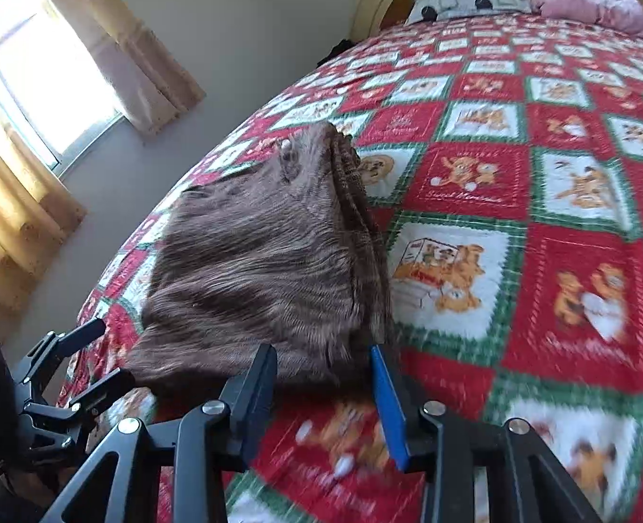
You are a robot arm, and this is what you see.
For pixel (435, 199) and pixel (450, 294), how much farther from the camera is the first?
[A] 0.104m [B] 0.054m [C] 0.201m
[B] 0.054m
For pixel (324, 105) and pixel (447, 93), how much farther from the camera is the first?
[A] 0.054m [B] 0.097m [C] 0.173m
[C] 0.173m
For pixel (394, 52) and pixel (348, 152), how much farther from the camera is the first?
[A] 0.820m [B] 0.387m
[B] 0.387m
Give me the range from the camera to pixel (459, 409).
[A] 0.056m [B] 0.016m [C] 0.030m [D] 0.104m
[D] 0.104m
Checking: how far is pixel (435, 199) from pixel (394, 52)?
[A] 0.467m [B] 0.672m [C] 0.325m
[B] 0.672m
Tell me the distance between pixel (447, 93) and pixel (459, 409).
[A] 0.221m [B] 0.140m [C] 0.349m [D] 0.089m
[C] 0.349m
